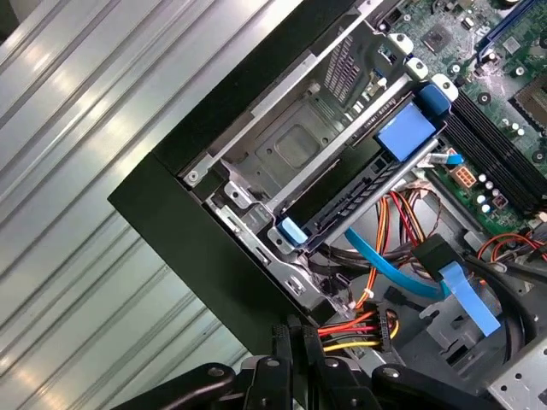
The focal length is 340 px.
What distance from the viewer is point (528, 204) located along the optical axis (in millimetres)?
311

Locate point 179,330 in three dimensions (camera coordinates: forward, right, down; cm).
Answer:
(36.2, -10.1, 13.1)

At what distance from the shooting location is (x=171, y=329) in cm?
36.3

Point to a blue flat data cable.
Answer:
(385, 265)

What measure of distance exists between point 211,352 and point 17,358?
0.220m

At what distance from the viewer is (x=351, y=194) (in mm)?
191

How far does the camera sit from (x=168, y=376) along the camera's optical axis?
14.32 inches

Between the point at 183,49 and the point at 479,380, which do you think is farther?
the point at 183,49

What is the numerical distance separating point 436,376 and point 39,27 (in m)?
0.508

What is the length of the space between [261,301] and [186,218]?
2.31 inches

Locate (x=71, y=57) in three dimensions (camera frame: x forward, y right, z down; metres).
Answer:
(0.355, -0.215, -0.162)

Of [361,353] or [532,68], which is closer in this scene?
[361,353]

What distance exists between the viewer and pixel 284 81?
177 millimetres

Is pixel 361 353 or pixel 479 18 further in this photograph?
pixel 479 18

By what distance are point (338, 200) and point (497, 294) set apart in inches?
6.78

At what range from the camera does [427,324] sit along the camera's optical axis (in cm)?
29.4

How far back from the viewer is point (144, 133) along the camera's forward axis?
1.169 feet

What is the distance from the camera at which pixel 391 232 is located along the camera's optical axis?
329mm
